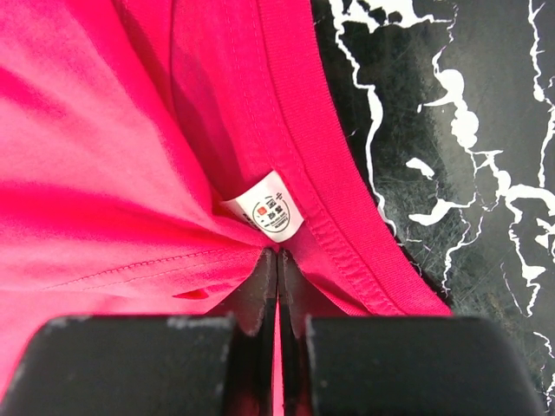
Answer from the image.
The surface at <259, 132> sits 123 mm from the camera.
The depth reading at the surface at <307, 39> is 110 mm.
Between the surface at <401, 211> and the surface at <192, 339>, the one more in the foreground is the surface at <192, 339>.
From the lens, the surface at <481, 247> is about 138 mm away.
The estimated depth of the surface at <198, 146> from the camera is 130 mm.
